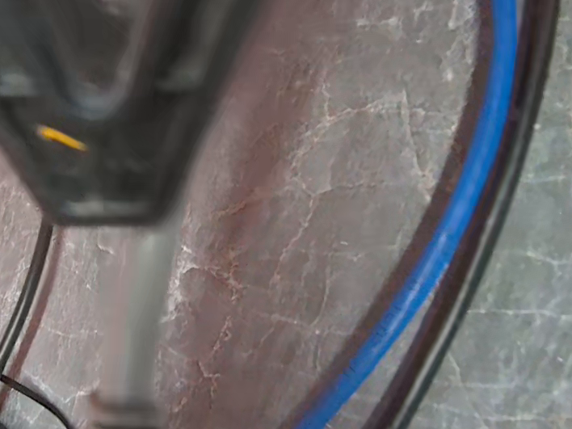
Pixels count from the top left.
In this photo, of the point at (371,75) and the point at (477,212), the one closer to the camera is the point at (477,212).
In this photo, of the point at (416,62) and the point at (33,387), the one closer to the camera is the point at (416,62).
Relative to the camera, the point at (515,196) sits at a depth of 6.7 inches.
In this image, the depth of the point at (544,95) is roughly 6.8 inches.
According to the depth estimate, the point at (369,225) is 7.3 inches from the camera.
